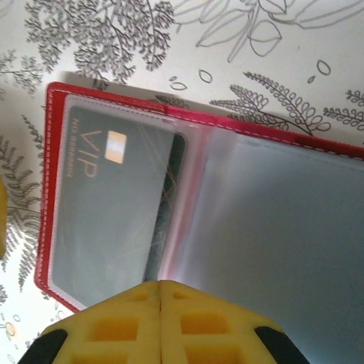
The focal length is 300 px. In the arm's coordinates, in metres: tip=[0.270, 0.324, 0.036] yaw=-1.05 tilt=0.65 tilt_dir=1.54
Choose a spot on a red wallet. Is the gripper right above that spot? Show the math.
Red wallet: pixel (53, 151)
Where the gripper would land: (189, 271)
Gap right in the picture ≈ -0.069 m
Gap up in the picture ≈ 0.044 m
Picture right, in the arm's axes = (cos(yaw), sin(yaw)) = (cos(-1.05), sin(-1.05)) = (0.498, -0.867)
Picture up, in the arm's axes = (-sin(yaw), cos(yaw)) = (0.867, 0.498)
Move = gap right × picture right + gap up × picture up = -0.069 × (0.498, -0.867) + 0.044 × (0.867, 0.498) = (0.004, 0.082) m
New position = tip + move = (0.270, 0.324) + (0.004, 0.082) = (0.274, 0.406) m
Distance to move = √(0.004² + 0.082²) = 0.082 m
Lined up (within 0.02 m)? 0.082 ≥ 0.02, so no
